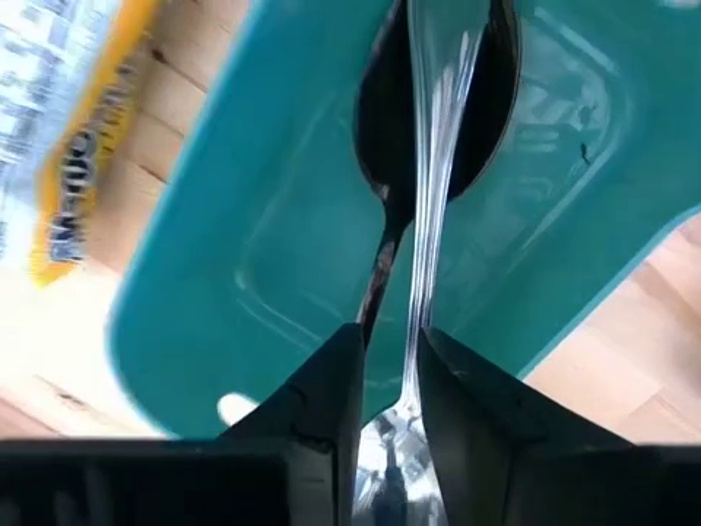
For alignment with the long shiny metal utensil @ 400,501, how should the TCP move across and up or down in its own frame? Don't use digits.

Right zero centimetres and down four centimetres

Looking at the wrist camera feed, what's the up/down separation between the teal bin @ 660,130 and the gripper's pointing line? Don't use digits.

Up five centimetres

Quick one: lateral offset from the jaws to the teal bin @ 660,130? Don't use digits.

Right seven centimetres

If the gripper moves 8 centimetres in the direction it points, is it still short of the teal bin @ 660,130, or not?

No

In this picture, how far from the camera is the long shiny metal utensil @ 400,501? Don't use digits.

Twelve centimetres

